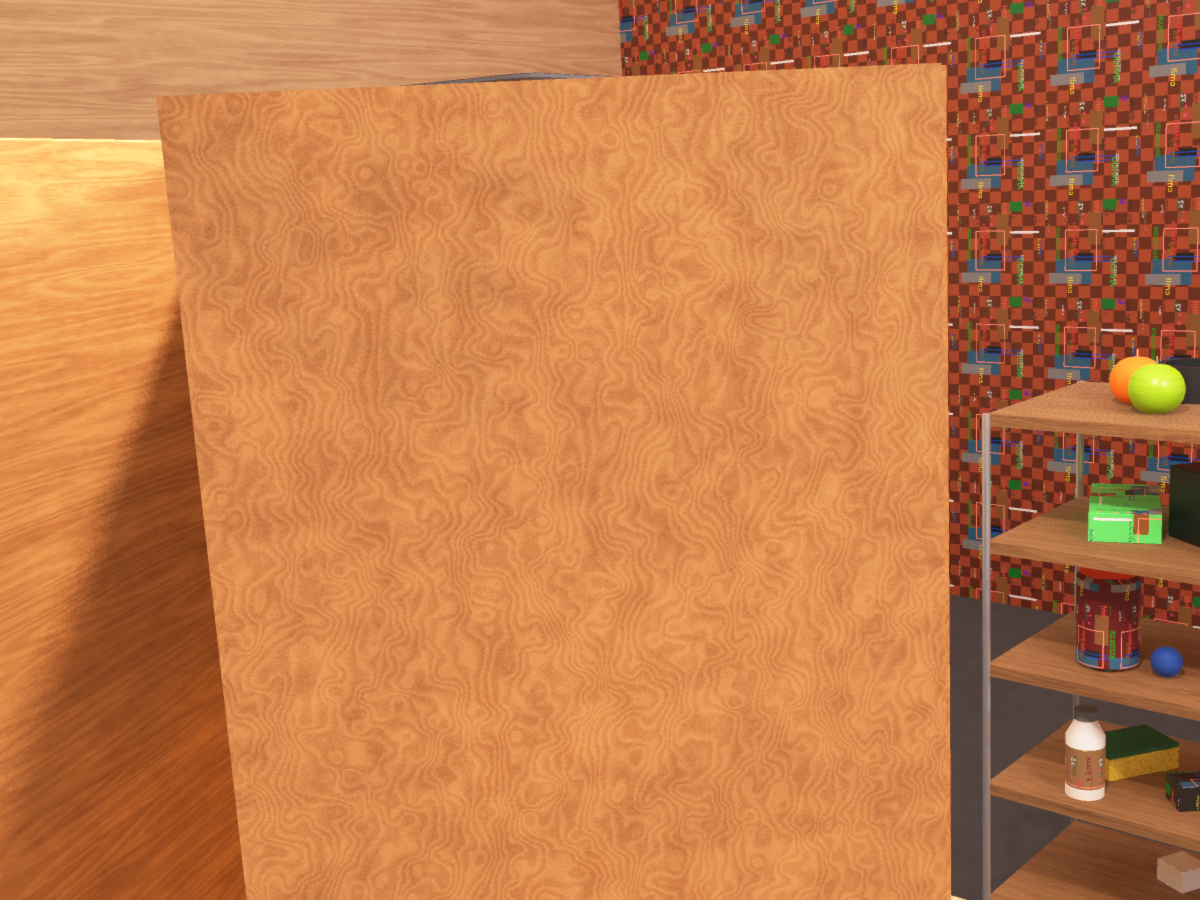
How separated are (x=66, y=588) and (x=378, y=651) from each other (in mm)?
259

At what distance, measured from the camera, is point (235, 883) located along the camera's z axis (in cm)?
80.6

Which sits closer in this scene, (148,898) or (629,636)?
(629,636)

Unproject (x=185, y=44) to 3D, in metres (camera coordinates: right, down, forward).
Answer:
(-0.973, -0.951, 3.272)

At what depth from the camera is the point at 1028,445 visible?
3701 millimetres

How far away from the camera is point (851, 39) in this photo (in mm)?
3836

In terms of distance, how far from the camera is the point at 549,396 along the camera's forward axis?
461mm

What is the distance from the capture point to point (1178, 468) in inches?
71.22

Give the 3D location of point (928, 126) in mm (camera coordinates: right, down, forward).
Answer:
(111, -109, 470)

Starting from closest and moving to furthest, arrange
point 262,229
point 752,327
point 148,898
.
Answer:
point 262,229 < point 752,327 < point 148,898

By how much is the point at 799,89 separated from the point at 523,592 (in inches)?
7.51

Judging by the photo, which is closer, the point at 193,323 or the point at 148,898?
the point at 193,323

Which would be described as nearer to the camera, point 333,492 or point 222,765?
point 333,492

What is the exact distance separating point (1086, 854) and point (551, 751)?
1821 millimetres

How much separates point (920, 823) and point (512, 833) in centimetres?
15.3

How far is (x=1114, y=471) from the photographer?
3.56 metres

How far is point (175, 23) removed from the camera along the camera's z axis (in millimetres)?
3248

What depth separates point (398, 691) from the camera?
0.47m

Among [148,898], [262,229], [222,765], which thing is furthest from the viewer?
[222,765]

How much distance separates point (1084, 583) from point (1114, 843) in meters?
0.51

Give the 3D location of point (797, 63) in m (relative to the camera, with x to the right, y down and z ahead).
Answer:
(0.561, -1.099, 3.965)

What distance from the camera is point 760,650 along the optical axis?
1.617 feet

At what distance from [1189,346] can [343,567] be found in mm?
3296
